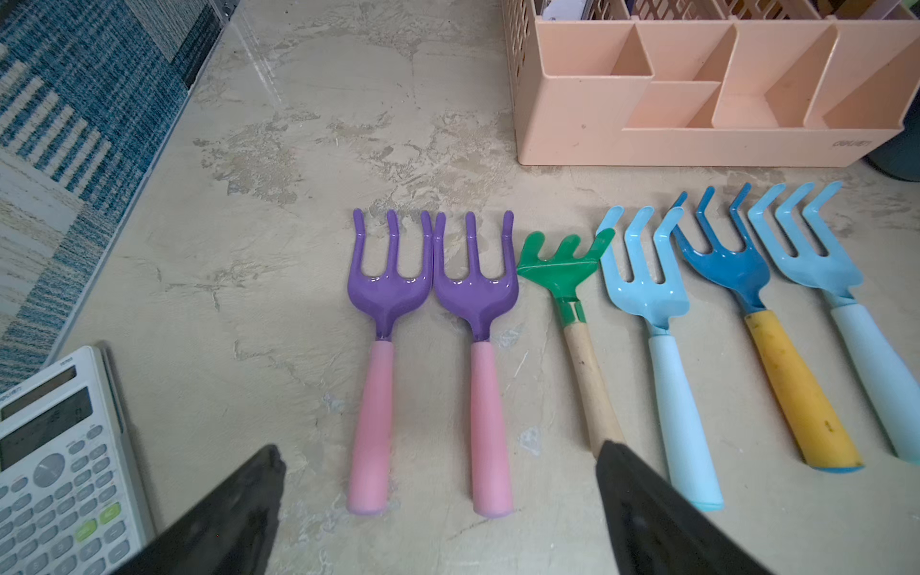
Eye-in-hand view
end-effector offset to the calculator:
23 cm to the left, 13 cm down and 6 cm forward
sideways alignment to the light blue hand rake at 659,302:
17 cm to the right
tip-to-peach file organiser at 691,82 offset:
21 cm to the right, 10 cm up and 25 cm forward
